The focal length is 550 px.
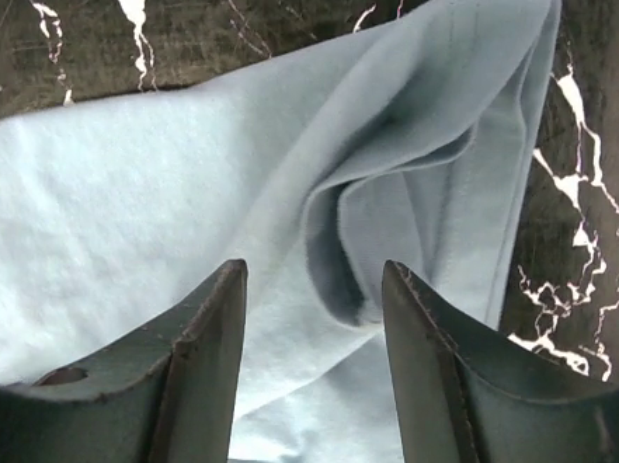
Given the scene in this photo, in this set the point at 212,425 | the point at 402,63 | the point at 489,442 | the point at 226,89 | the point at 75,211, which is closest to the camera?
the point at 489,442

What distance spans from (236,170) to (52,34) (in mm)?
88

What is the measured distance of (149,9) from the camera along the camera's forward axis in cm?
19.5

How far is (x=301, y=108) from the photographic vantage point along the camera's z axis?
0.188 m

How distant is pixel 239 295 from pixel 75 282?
115 mm

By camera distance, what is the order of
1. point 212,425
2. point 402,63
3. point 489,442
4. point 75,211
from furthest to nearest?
point 75,211 > point 402,63 > point 212,425 > point 489,442

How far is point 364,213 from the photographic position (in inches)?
7.27

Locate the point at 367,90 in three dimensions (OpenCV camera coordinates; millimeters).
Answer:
(18, -44, 168)

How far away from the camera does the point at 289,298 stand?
0.189 meters

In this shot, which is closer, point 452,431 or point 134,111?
point 452,431

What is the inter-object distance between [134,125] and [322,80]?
0.074m

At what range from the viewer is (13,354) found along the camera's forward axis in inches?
9.24

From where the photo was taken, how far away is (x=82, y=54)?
206 mm

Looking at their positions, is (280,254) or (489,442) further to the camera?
(280,254)

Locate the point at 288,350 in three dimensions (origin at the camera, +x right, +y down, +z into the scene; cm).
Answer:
(-0.7, 4.2, 19.7)

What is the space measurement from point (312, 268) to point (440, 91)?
0.227 ft

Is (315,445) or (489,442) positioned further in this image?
(315,445)

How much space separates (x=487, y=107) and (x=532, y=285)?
0.238 ft

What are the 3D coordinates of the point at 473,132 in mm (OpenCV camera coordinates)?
(52, -32, 173)

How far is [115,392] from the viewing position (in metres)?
0.063

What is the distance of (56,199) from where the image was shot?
0.711 feet

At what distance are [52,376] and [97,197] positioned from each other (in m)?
0.151

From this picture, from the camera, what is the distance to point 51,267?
22.3 centimetres
